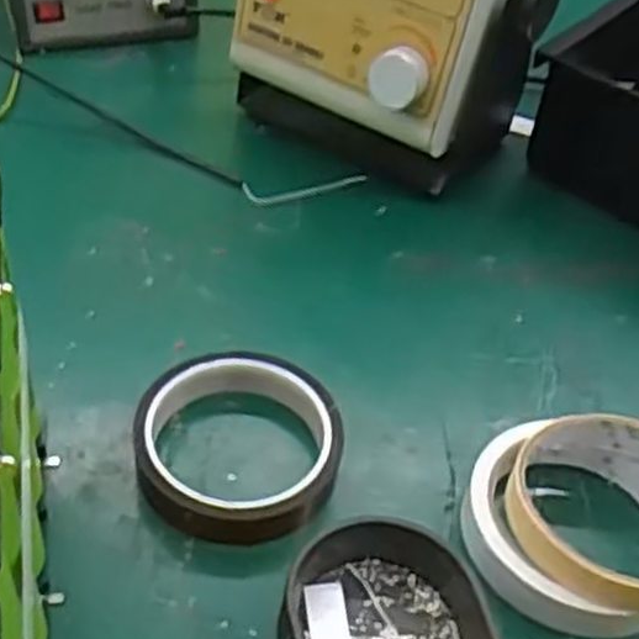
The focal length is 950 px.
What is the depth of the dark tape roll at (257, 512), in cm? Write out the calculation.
Edges: (132, 446), (344, 446)
Physical size ~ 9.6 cm
Size in pixels = 344 - 132 = 212 px
Distance from the camera = focal length * physical size / size in pixels = 950 * 9.6 / 212 = 43.0 cm
